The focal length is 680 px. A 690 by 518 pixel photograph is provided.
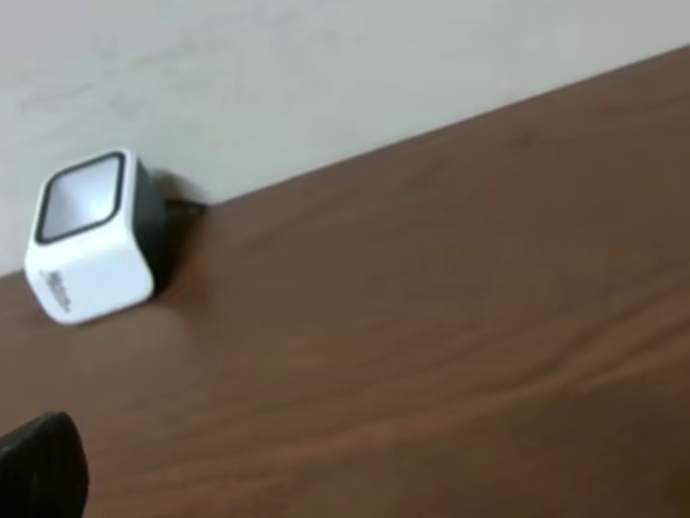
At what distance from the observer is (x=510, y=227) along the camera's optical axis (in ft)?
1.387

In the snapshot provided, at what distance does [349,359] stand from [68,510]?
0.291m

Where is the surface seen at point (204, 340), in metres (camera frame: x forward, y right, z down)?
(0.454, -0.089, 0.052)

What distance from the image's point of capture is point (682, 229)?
0.357 meters

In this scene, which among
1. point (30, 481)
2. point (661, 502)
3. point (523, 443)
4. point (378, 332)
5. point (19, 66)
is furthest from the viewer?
point (19, 66)

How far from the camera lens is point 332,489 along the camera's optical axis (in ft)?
1.035

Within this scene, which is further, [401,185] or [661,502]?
[401,185]

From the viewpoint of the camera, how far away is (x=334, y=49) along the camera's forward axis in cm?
54.6

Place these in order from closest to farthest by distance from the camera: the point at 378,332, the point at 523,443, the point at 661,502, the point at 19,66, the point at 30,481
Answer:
the point at 30,481
the point at 661,502
the point at 523,443
the point at 378,332
the point at 19,66

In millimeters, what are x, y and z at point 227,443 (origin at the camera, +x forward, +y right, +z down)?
(369, -60, 96)

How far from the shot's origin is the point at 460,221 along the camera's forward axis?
0.452m

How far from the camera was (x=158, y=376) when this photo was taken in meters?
0.444

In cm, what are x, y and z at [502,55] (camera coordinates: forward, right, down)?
(54.1, 13.0, -16.7)

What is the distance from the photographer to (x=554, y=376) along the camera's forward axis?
314 millimetres

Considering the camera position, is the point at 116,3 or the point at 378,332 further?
the point at 116,3

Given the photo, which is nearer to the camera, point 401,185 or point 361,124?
point 401,185

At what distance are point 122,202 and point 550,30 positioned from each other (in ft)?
1.175

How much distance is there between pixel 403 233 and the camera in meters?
0.465

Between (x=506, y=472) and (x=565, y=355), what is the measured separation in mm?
69

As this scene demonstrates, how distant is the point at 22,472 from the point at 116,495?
311 millimetres

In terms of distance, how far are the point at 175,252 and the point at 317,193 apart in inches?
4.99

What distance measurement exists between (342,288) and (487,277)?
98mm

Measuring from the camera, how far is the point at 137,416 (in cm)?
41.8
